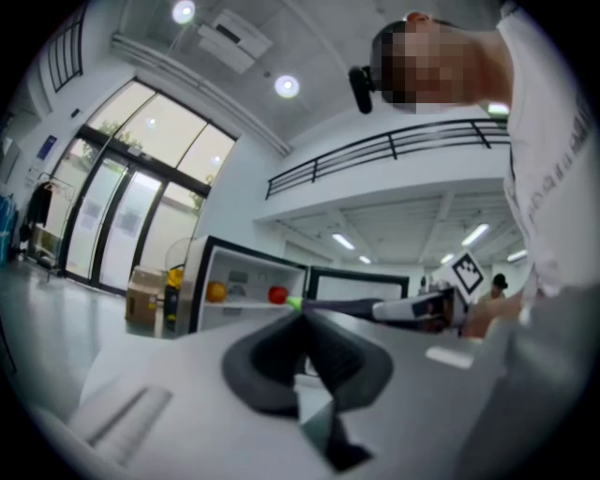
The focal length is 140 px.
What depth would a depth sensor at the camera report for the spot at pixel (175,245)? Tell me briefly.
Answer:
Estimated at 1.82 metres.
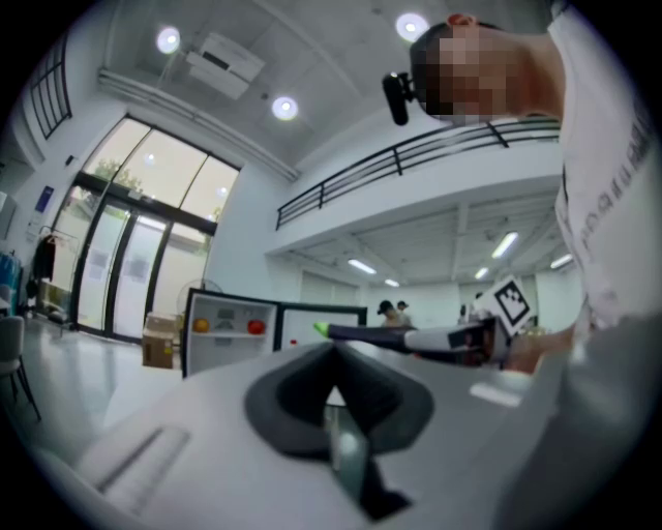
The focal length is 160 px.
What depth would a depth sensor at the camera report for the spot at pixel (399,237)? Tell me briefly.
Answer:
Estimated at 2.85 metres.
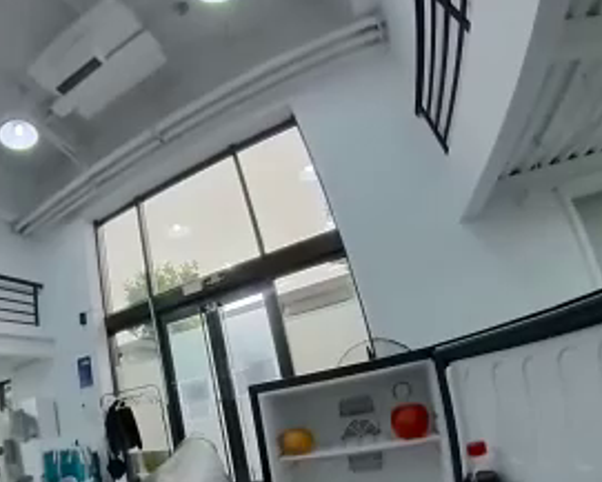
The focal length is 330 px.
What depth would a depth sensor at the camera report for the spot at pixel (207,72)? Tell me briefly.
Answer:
Estimated at 4.32 metres.
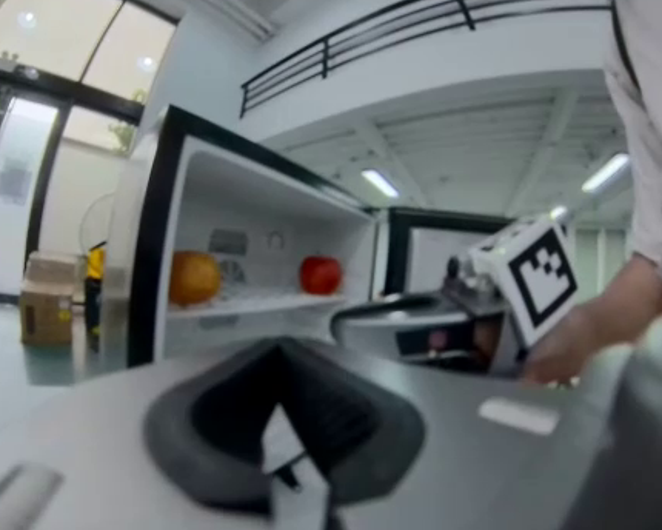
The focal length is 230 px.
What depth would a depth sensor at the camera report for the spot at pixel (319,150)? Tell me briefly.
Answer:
Estimated at 2.98 metres.
